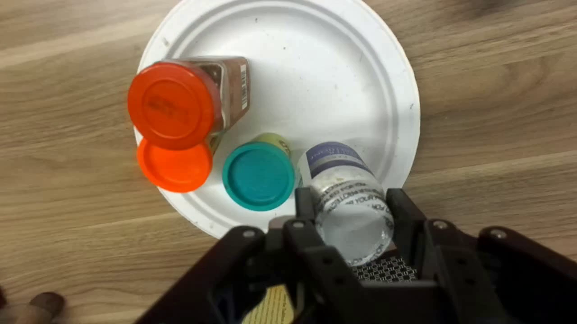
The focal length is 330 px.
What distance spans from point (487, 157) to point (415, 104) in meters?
0.086

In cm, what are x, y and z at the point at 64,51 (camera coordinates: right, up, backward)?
(-17.9, 8.9, -26.3)

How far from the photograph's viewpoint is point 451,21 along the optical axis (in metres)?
0.234

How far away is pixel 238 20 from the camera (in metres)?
0.239

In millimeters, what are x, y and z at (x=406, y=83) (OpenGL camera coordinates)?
(81, 55, -229)

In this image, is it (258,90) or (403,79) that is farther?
(258,90)

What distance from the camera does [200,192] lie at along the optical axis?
0.926 feet

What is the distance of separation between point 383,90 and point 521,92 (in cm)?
10.6

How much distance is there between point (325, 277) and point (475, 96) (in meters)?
0.224

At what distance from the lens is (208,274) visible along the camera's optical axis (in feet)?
0.317

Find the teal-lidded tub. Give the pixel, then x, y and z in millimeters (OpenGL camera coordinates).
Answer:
(258, 176), at (-21, -9, -229)

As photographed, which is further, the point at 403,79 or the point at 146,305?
the point at 146,305

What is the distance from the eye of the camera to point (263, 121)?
269 millimetres

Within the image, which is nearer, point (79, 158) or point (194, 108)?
point (194, 108)

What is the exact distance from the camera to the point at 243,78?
0.750 feet

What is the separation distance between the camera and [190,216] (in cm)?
28.1

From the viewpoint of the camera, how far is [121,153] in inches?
11.40

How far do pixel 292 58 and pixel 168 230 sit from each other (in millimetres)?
196
